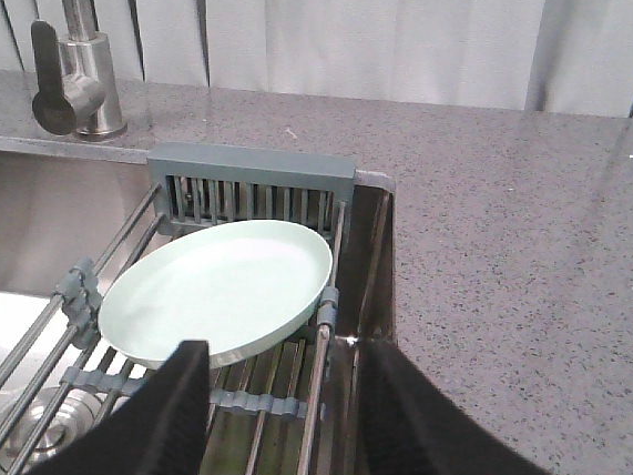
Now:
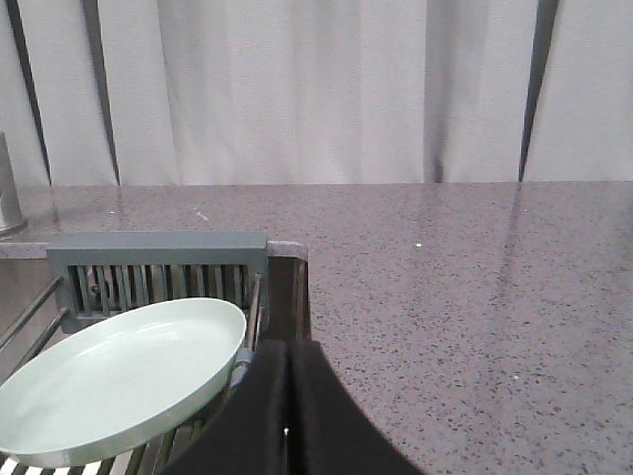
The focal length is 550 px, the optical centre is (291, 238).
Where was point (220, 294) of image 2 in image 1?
[303, 214]
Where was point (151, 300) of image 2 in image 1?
[238, 212]
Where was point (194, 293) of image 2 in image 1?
[279, 211]
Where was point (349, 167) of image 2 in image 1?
[446, 85]
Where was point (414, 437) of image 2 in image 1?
[486, 402]
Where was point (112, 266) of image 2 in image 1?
[205, 180]
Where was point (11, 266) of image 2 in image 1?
[113, 169]
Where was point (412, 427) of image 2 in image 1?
[485, 392]
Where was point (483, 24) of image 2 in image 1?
out of view
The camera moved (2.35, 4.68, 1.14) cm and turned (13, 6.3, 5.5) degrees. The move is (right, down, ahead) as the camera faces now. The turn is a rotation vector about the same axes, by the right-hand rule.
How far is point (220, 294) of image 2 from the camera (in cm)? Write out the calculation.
Same point in image 1: (303, 214)
Lens distortion: small
Corrected for the turn = (303, 214) rotated by (-13, -6.3, -5.5) degrees = (246, 342)
Parallax in y = 342 - 294 = 48 px
Pixels from centre = 342 - 238 = 104 px
Depth = (focal length · move down - pixels from centre · move ahead) / parallax = (550 · 4.68 - 104 · 1.14) / 48 = (2574 - 118.56) / 48 = 2455.44 / 48 = 51.2 cm
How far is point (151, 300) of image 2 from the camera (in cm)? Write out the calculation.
Same point in image 1: (238, 212)
Lens distortion: small
Corrected for the turn = (238, 212) rotated by (-13, -6.3, -5.5) degrees = (178, 347)
Parallax in y = 347 - 300 = 47 px
Pixels from centre = 347 - 238 = 109 px
Depth = (focal length · move down - pixels from centre · move ahead) / parallax = (550 · 4.68 - 109 · 1.14) / 47 = (2574 - 124.26) / 47 = 2449.74 / 47 = 52.1 cm
